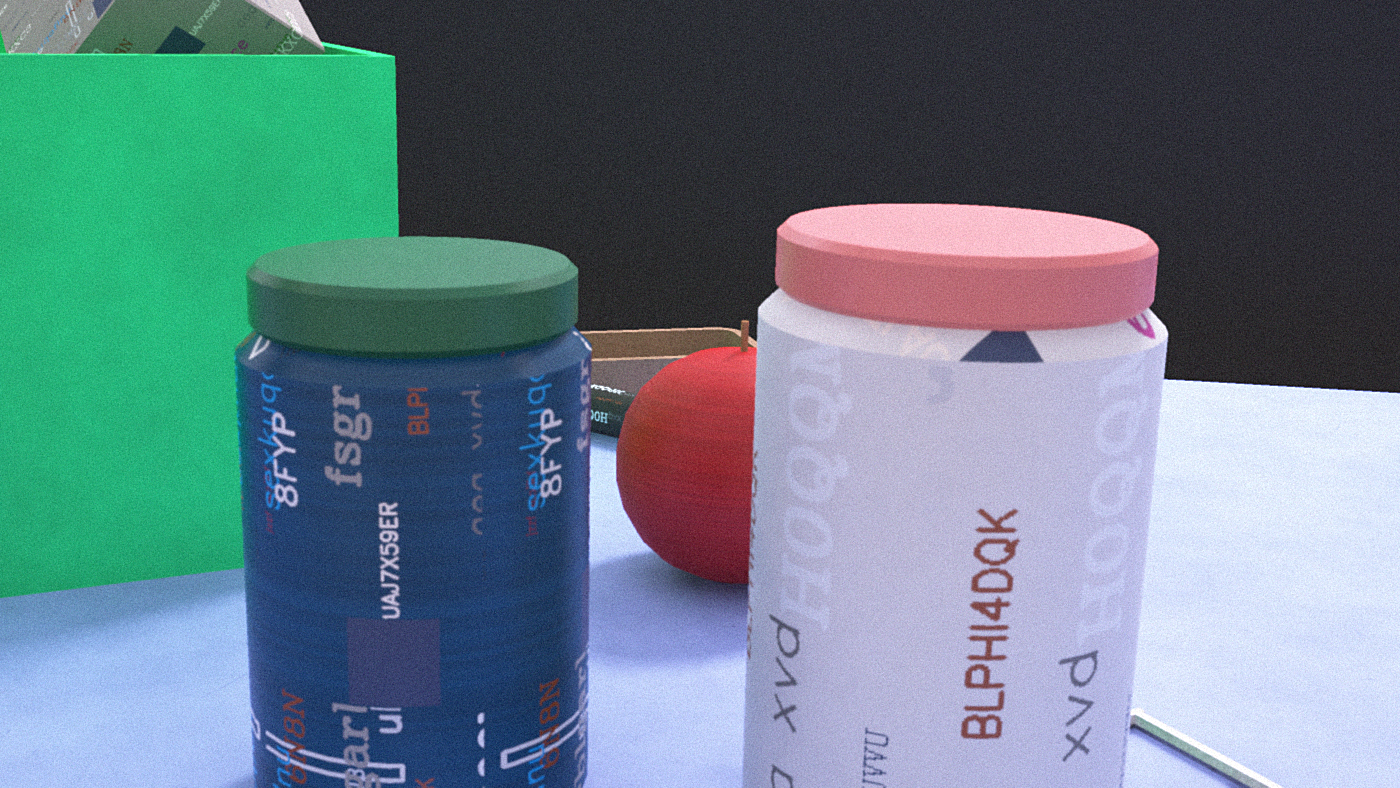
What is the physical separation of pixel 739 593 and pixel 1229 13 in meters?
0.596

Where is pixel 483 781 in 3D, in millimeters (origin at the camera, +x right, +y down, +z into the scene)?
(-48, 87, 364)

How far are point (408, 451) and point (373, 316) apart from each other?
2.9cm

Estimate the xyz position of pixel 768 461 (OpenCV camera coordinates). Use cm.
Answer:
(1.5, 1.5, 35.4)

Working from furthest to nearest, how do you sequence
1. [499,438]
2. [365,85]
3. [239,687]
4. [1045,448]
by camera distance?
[365,85], [239,687], [499,438], [1045,448]

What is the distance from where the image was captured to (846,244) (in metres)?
0.330

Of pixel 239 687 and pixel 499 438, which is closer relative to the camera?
pixel 499 438

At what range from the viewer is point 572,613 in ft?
1.234

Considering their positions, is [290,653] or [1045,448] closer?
[1045,448]

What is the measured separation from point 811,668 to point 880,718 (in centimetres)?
1.8

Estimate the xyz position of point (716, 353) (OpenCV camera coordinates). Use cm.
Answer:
(0.5, -1.3, 54.0)

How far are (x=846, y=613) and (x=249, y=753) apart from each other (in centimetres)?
17.4

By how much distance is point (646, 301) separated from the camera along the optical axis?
1061 millimetres

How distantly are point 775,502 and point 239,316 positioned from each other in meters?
0.250

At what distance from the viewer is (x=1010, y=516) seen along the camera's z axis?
12.86 inches

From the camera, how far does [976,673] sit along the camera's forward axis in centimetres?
33.5

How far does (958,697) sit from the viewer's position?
336 mm

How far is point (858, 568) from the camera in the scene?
0.336 metres

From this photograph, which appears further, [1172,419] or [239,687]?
[1172,419]

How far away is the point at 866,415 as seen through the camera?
1.077 ft

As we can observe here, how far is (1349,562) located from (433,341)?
38.6cm

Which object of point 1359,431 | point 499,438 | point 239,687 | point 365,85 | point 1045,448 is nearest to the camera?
point 1045,448

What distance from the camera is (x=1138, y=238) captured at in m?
0.348
